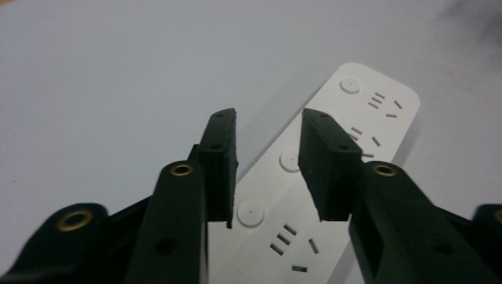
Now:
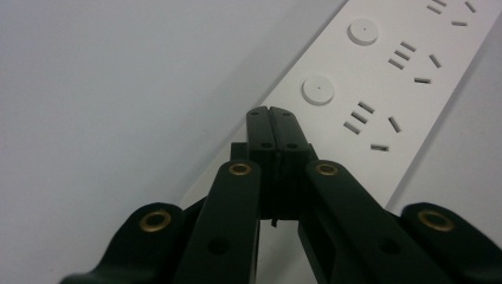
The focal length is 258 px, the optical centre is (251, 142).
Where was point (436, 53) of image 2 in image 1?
[376, 136]
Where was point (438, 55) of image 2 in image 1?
[378, 137]
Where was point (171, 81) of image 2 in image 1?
[178, 150]
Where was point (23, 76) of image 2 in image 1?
[59, 143]
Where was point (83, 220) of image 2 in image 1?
hidden
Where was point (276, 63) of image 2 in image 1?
[262, 138]
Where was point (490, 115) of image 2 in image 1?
[427, 181]
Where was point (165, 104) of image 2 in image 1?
hidden
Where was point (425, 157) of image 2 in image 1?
hidden
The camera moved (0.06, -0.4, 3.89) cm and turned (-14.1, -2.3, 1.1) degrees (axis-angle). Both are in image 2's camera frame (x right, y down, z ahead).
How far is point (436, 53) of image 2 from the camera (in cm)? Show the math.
In image 1: (376, 136)
Lens distortion: small
Corrected for the turn = (376, 136) rotated by (14.1, 2.3, -1.1) degrees = (393, 67)
Shift in x = 393 - 436 = -43 px
Pixels from centre = 393 - 251 = 142 px
Depth = (focal length * move right - pixels from centre * move ahead) / shift = (258 * 0.06 - 142 * 3.89) / (-43) = (15.48 - 552.38) / (-43) = -536.9 / (-43) = 12.5 cm
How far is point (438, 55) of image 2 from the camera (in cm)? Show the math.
In image 1: (378, 137)
Lens distortion: small
Corrected for the turn = (378, 137) rotated by (14.1, 2.3, -1.1) degrees = (396, 68)
Shift in x = 396 - 438 = -42 px
Pixels from centre = 396 - 251 = 145 px
Depth = (focal length * move right - pixels from centre * move ahead) / shift = (258 * 0.06 - 145 * 3.89) / (-42) = (15.48 - 564.05) / (-42) = -548.57 / (-42) = 13.1 cm
